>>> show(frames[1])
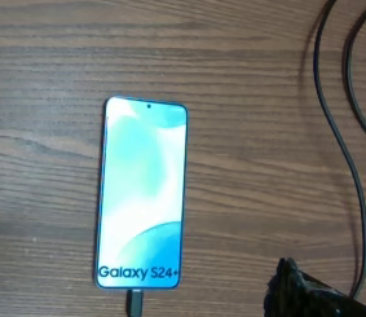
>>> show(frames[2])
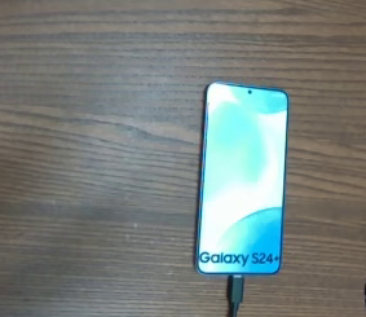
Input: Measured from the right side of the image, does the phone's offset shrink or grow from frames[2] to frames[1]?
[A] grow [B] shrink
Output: A
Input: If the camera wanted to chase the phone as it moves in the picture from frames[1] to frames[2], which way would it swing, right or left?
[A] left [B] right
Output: B
